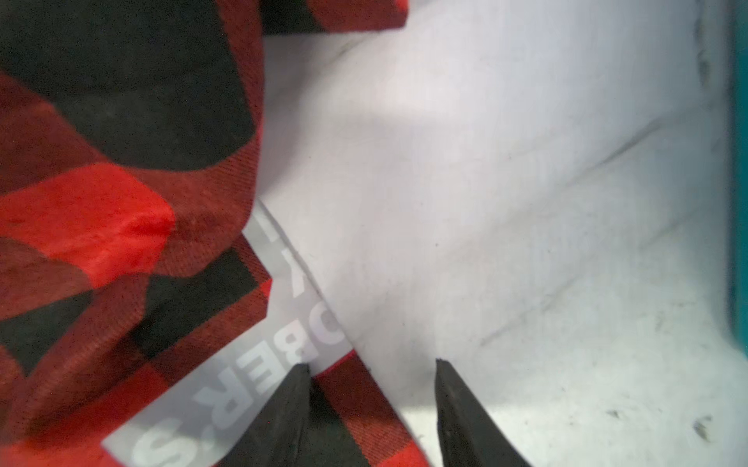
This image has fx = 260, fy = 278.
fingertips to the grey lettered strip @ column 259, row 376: 1.6 in
